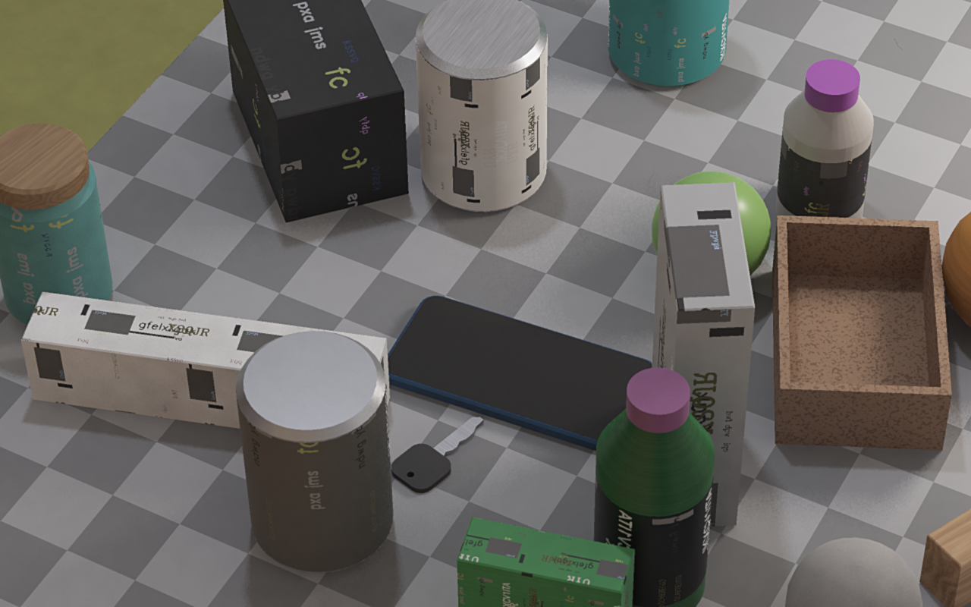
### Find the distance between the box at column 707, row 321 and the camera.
4.2 feet

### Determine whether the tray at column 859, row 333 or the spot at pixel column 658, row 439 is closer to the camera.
The spot at pixel column 658, row 439

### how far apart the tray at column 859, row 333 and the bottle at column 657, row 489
0.8 feet

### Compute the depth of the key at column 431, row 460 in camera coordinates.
4.7 feet

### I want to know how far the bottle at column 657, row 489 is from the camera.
4.2 feet

